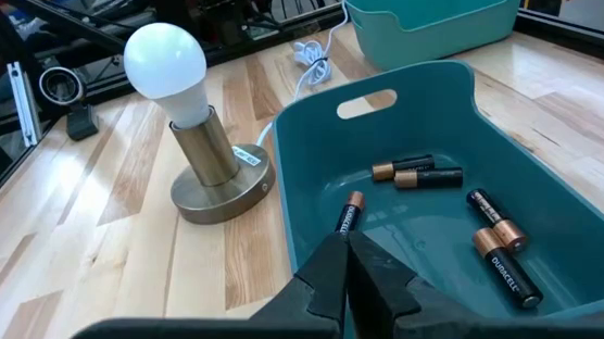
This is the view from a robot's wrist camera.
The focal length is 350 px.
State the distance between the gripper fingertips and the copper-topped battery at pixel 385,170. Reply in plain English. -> Straight-line range from the fingertips to the copper-topped battery at pixel 385,170: 18.4 cm.
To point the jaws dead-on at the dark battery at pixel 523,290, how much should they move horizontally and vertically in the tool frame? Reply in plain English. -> In the gripper's own frame, pointing the fingers straight at the dark battery at pixel 523,290 calls for a shift of 10.1 cm right and 5.9 cm down.
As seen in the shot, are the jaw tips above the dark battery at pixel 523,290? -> Yes.
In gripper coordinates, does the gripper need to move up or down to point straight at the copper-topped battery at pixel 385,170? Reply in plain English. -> In the gripper's own frame, the vertical direction toward the copper-topped battery at pixel 385,170 is down.
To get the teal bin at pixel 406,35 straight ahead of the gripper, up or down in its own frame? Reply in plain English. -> In the end effector's frame, pointing straight at the teal bin at pixel 406,35 requires the gripper to move up.
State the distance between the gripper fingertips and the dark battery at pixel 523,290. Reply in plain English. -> Straight-line range from the fingertips to the dark battery at pixel 523,290: 12.9 cm.
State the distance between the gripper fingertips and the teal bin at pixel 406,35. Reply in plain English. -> Straight-line range from the fingertips to the teal bin at pixel 406,35: 36.3 cm.
